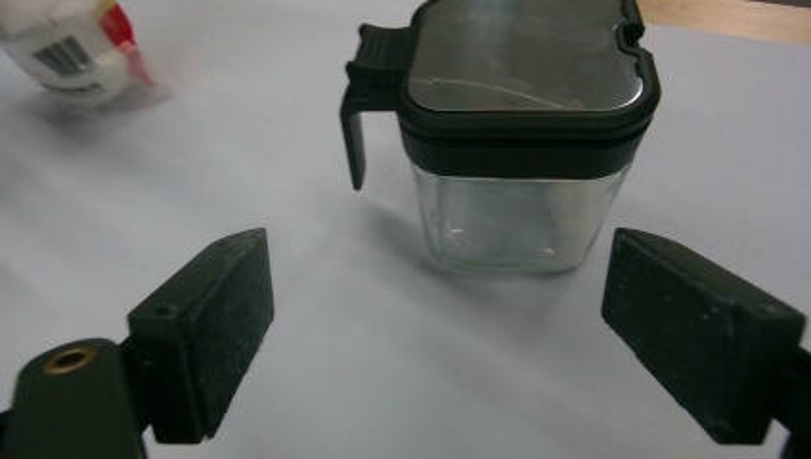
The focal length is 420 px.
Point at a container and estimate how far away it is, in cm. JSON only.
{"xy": [517, 81], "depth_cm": 11.8}
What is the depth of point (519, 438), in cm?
14.6
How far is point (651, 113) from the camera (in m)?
0.107
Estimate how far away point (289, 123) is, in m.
0.260
